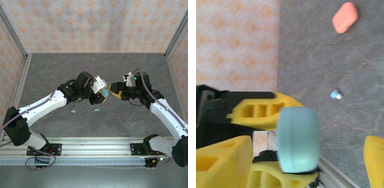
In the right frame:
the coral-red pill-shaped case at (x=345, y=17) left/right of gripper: Right
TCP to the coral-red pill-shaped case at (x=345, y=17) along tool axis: 304 mm
